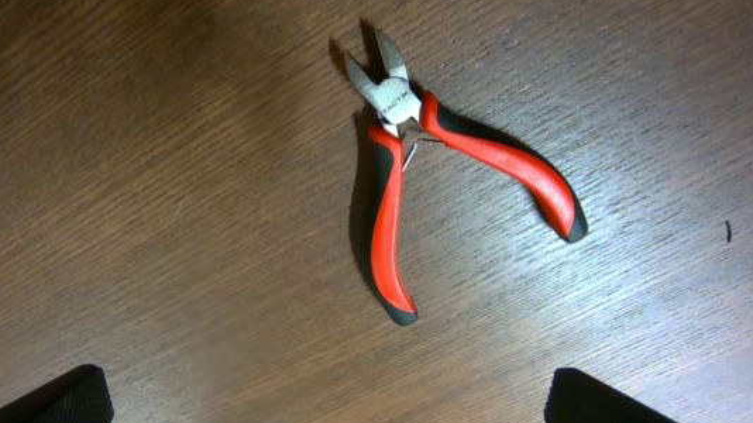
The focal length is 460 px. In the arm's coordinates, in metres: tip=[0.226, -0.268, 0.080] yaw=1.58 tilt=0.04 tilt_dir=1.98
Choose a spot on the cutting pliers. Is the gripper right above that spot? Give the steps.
Cutting pliers: pixel (463, 136)
Spot straight below the gripper: (314, 217)
Offset right in the picture ≈ 0.049 m
Offset up in the picture ≈ 0.036 m
Picture right, in the arm's axes = (cos(yaw), sin(yaw)) = (cos(1.58), sin(1.58)) = (-0.009, 1.000)
Picture up, in the arm's axes = (-sin(yaw), cos(yaw)) = (-1.000, -0.009)
Move = offset right × picture right + offset up × picture up = 0.049 × (-0.009, 1.000) + 0.036 × (-1.000, -0.009) = (-0.036, 0.049) m
Goal = tip + move = (0.226, -0.268) + (-0.036, 0.049) = (0.190, -0.219) m
Length of the move = √((-0.036)² + 0.049²) = 0.061 m
Lined up (within 0.02 m)? 0.061 ≥ 0.02, so no
